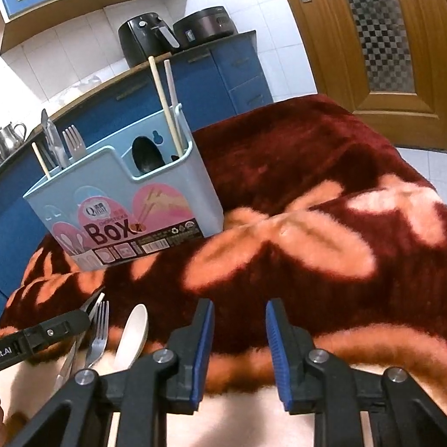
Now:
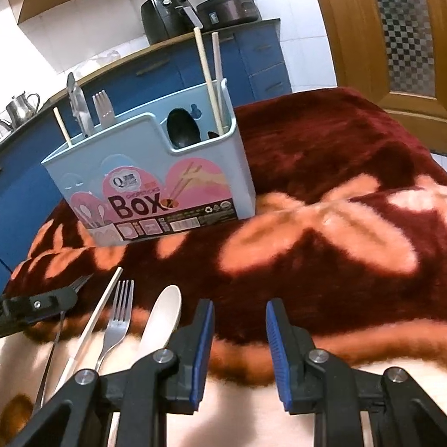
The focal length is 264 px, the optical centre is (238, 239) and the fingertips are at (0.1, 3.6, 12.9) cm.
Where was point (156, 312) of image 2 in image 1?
[128, 330]
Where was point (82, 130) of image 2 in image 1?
[59, 162]
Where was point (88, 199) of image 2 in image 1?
[67, 228]
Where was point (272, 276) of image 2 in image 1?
[233, 290]
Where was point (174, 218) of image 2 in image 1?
[144, 241]
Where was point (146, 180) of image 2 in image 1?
[114, 207]
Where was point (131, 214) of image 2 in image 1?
[106, 240]
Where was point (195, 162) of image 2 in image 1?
[155, 187]
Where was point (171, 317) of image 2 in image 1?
[140, 334]
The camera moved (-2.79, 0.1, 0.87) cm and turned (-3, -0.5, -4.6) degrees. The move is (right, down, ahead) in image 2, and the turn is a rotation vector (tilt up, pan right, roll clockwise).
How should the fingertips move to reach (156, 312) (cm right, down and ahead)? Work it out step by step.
In image 1: (128, 330)
Lens distortion: too large to triangulate
Estimated depth ≈ 16.7 cm
Right of the camera ≈ -5.5 cm
Down from the camera ≈ 4.9 cm
From the fingertips = (right, down, depth) - fingertips = (-5.5, 4.9, 16.7) - (0.1, 3.6, 12.9) = (-5.6, 1.3, 3.8) cm
Would the fingertips close on that exact spot? no
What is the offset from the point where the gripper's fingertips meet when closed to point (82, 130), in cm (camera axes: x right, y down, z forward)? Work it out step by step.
In image 1: (59, 162)
Lens distortion: too large to triangulate
Estimated depth ≈ 22.8 cm
Right of the camera ≈ -16.6 cm
Down from the camera ≈ -11.7 cm
From the fingertips = (right, down, depth) - fingertips = (-16.6, -11.7, 22.8) - (0.1, 3.6, 12.9) = (-16.7, -15.3, 9.9) cm
Would the fingertips close on that exact spot? no
